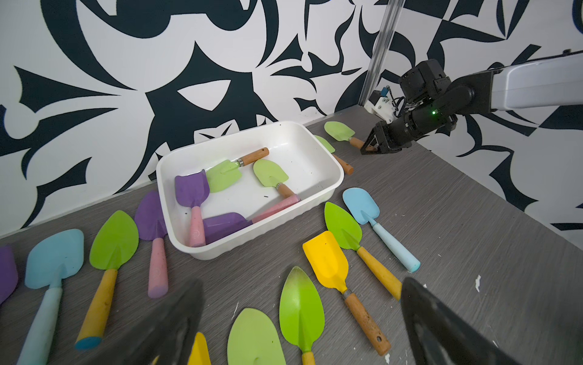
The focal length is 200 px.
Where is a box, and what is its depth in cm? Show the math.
Pixel: (318, 200)
Endpoints: (163, 219), (319, 143)
Apparent size = √((319 − 163)² + (219 − 143)²) = 174 px
Physical size ≈ 35.8 cm
Distance from the camera = focal length × physical size ÷ apparent size = 200 × 35.8 ÷ 174 = 41.1 cm
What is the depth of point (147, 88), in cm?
40.2
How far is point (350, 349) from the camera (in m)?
0.306
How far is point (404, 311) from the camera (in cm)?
9.2
